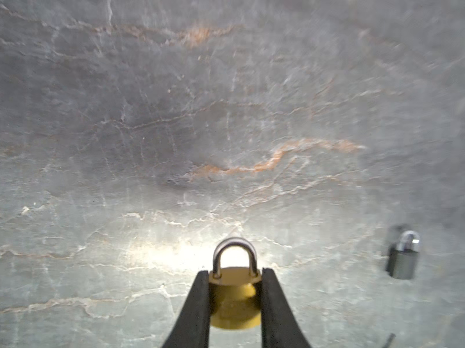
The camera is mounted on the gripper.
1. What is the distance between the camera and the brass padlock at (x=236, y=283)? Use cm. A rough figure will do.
8 cm
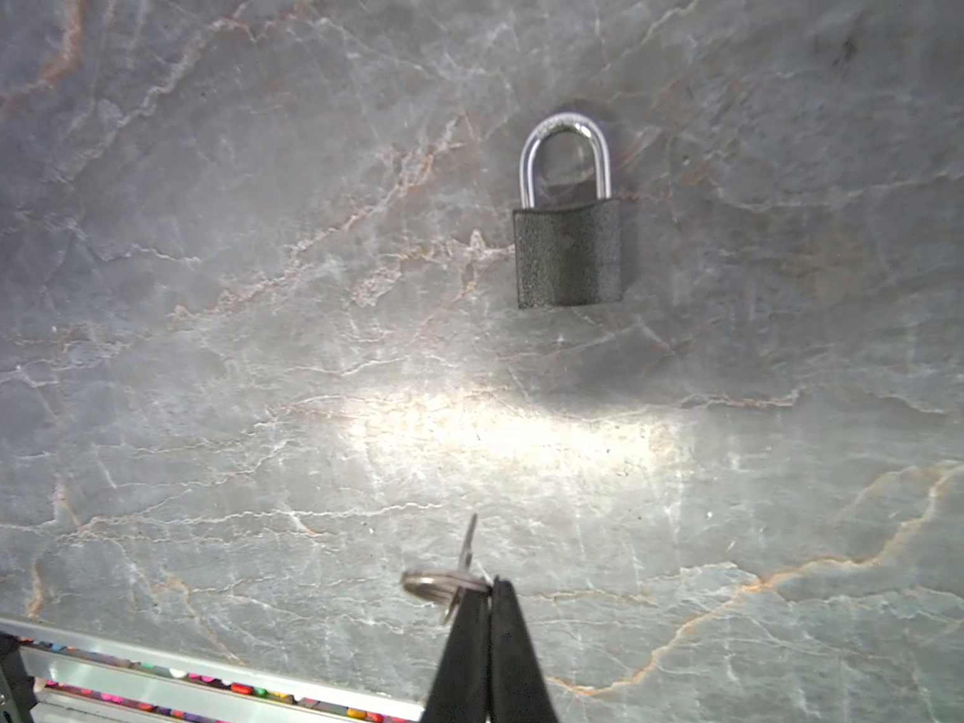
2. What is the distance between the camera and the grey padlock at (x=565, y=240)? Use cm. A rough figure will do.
12 cm
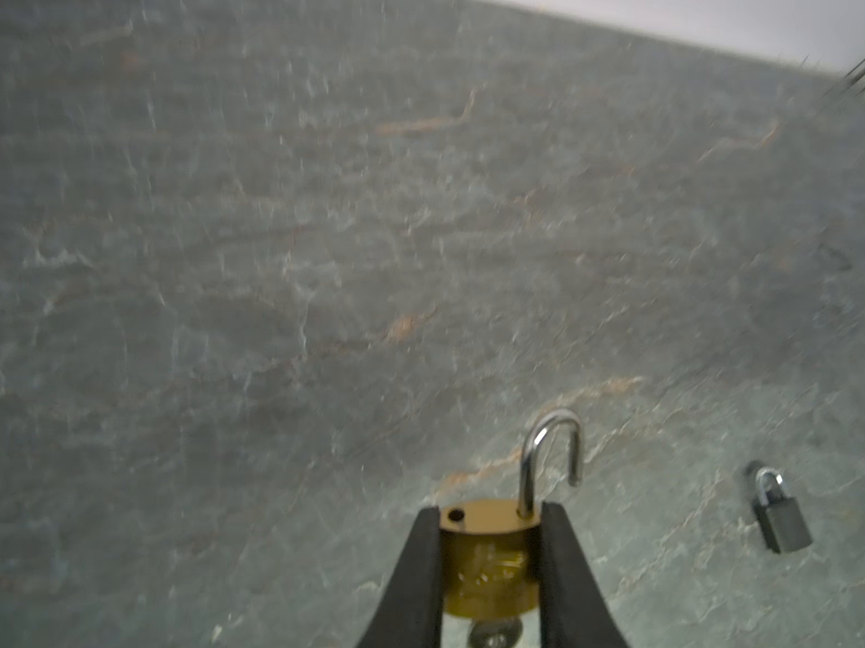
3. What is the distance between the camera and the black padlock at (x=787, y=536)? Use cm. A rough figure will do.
26 cm
